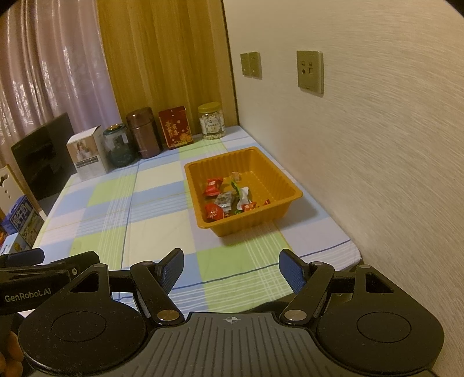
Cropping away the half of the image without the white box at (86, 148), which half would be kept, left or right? left
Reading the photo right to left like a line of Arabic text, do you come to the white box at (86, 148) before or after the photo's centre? after
